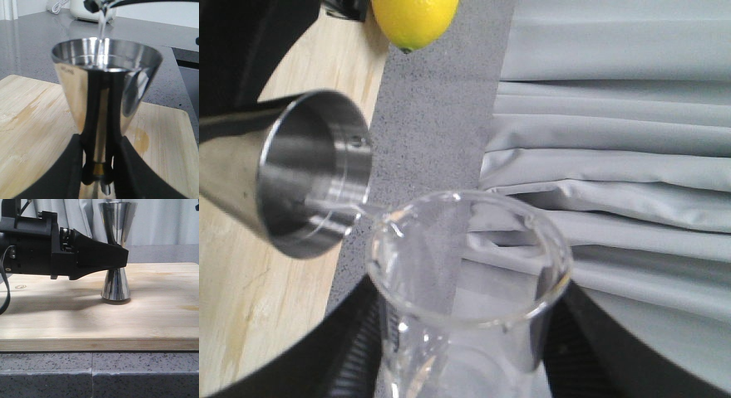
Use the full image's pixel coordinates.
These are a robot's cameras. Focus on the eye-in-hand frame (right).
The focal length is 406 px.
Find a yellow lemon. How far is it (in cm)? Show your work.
Position in the image: (413, 21)
Endpoints: (379, 26), (449, 26)
Size in the image = 449 - 379 = 70 px
True size ≈ 5.1 cm
Distance from the camera = focal length × true size / size in the image = 406 × 5.1 / 70 = 29.6 cm
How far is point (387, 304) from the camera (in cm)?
9.2
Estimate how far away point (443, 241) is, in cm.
12.3
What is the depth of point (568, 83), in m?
0.64
